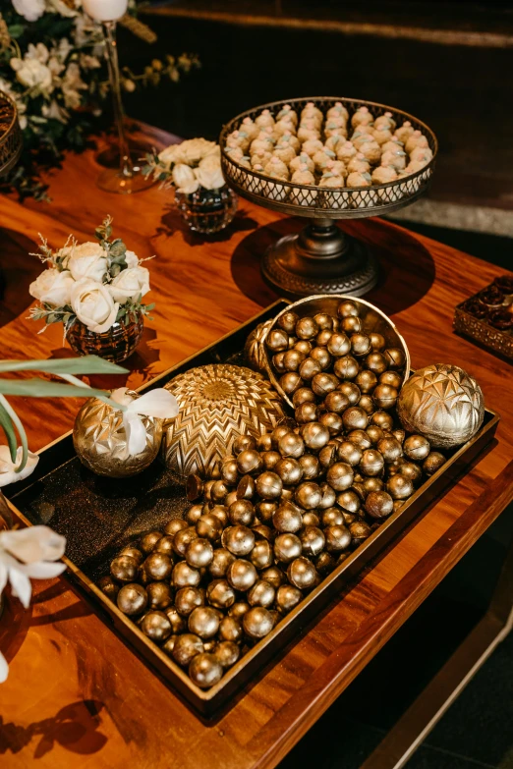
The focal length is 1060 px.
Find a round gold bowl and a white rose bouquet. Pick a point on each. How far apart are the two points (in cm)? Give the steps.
Round gold bowl: at (331, 307), depth ≈ 111.4 cm
White rose bouquet: at (90, 283), depth ≈ 110.3 cm
Difference across the image ≈ 25.2 cm
Depth difference = 111.4 - 110.3 = 1.1 cm
Distance = sqrt(difference across the image^2 + depth difference^2) = sqrt(25.2^2 + 1.1^2) = 25.2 cm
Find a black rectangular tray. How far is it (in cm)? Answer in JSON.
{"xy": [163, 500], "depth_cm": 104.6}
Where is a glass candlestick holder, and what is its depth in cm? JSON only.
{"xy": [126, 164], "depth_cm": 156.8}
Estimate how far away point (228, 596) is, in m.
0.911
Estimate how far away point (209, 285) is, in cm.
133.8
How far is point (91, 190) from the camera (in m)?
1.544
